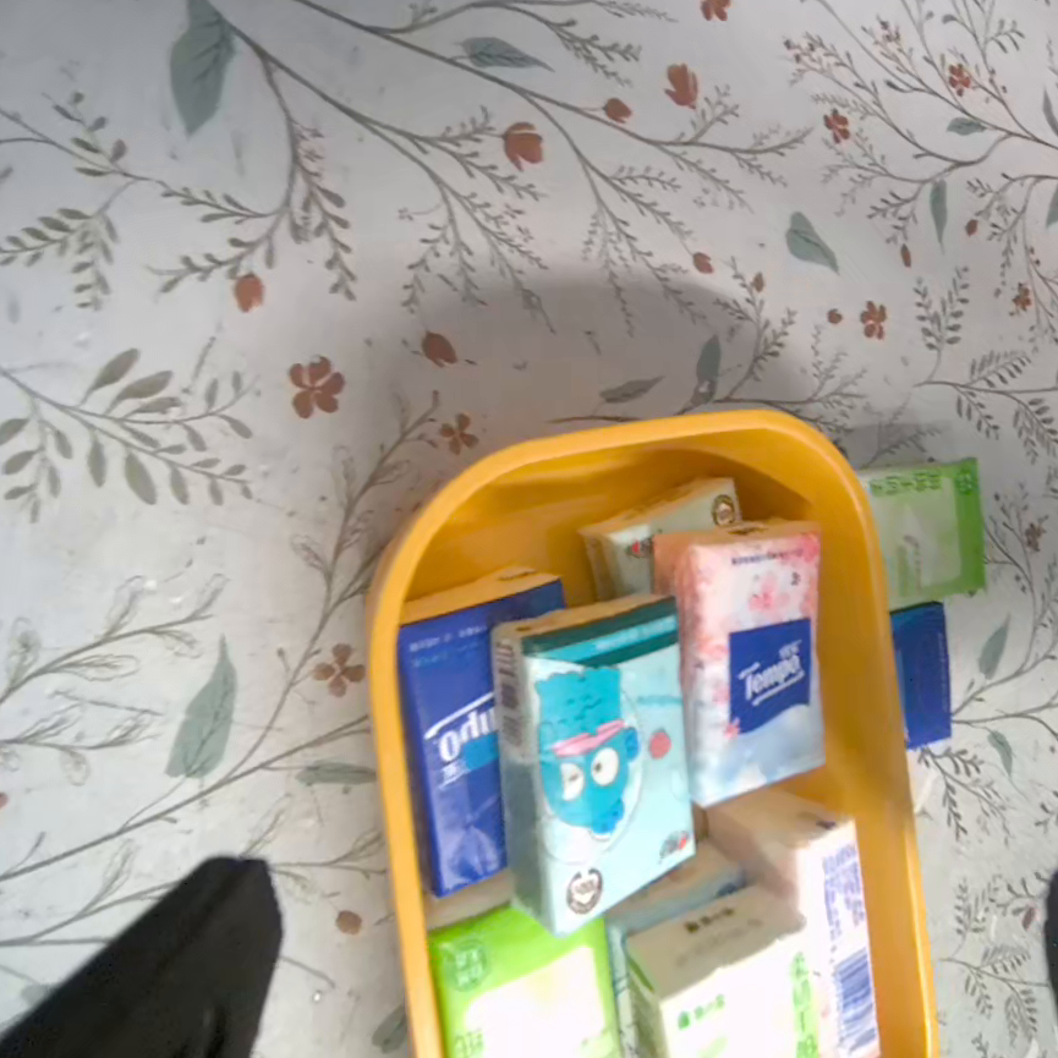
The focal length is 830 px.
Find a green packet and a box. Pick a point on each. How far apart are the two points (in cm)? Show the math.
Green packet: pixel (922, 498), depth ≈ 32.8 cm
Box: pixel (718, 966), depth ≈ 23.3 cm
Offset across the image ≈ 14.7 cm
Depth offset = 32.8 - 23.3 = 9.5 cm
Total distance = sqrt(offset across the image^2 + depth offset^2) = sqrt(14.7^2 + 9.5^2) = 17.5 cm
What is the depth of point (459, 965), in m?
0.222
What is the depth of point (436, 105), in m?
0.264
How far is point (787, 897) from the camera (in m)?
0.259
